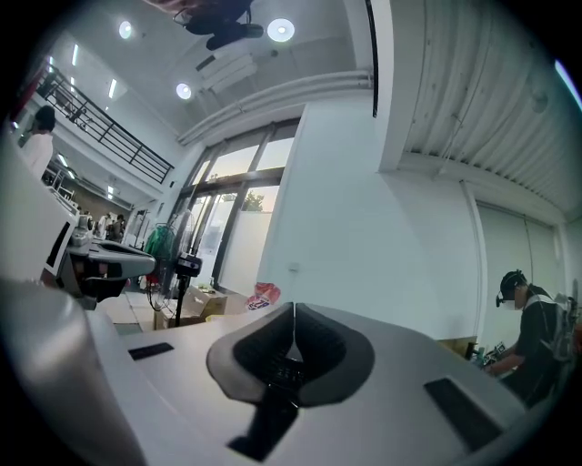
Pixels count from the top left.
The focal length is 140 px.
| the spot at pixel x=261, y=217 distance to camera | 2.18m |
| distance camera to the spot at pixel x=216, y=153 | 3.65m |
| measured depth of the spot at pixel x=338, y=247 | 1.30m |
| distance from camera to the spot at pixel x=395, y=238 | 1.14m |
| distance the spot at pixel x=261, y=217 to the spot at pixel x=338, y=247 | 1.36m |
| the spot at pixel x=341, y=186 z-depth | 1.51m |
